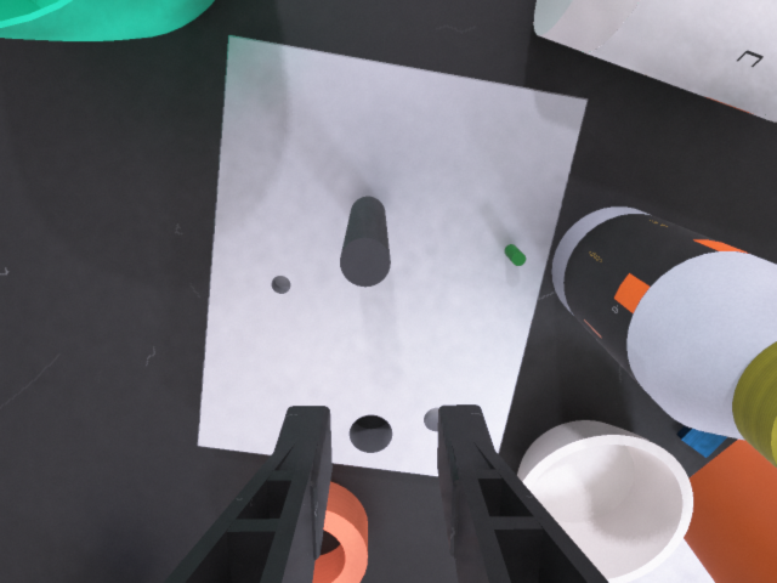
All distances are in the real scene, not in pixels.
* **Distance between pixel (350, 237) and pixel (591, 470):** 0.171 m
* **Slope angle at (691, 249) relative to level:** 90 degrees
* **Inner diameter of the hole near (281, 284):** 0.007 m
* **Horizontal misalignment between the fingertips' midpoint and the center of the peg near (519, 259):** 0.048 m
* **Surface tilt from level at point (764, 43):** 38 degrees
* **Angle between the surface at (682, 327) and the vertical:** 23 degrees
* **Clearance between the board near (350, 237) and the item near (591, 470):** 0.009 m
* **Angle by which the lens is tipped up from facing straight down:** 18 degrees
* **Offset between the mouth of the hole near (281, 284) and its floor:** 0.007 m
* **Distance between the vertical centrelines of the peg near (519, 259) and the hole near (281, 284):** 0.082 m
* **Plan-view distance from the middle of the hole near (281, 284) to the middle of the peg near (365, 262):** 0.040 m
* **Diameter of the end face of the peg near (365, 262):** 0.012 m
